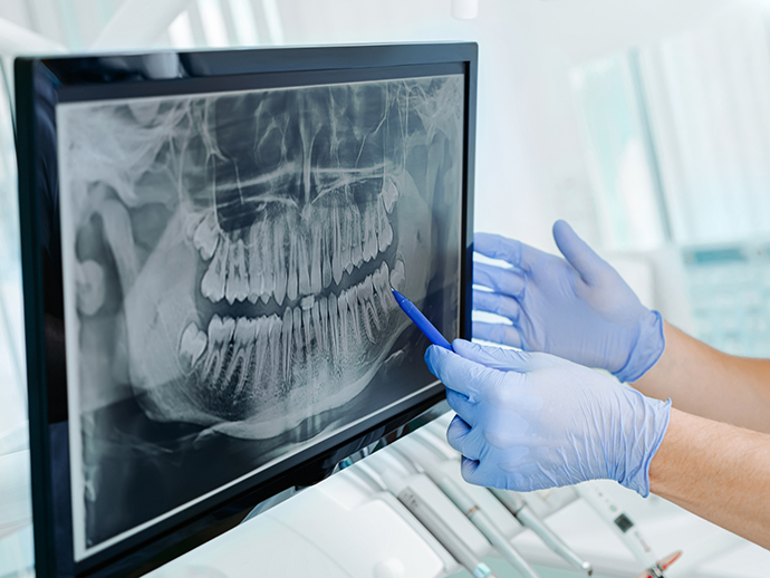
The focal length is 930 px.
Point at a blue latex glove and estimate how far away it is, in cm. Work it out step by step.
Pixel: (544, 420)
Opposite edges: (430, 368), (655, 451)
Size in pixels = sqrt((655 - 430)^2 + (451 - 368)^2) = 240 px
Actual size: about 17.4 cm
Depth = focal length * actual size / size in pixels = 930 * 17.4 / 240 = 67.4 cm
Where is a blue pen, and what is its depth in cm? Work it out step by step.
Pixel: (421, 320)
Opposite edges: (391, 287), (450, 350)
Size in pixels = sqrt((450 - 391)^2 + (350 - 287)^2) = 86 px
Actual size: about 6.2 cm
Depth = focal length * actual size / size in pixels = 930 * 6.2 / 86 = 67.0 cm
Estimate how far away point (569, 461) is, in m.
0.674
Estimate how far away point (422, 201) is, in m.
0.677
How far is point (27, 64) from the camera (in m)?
0.453
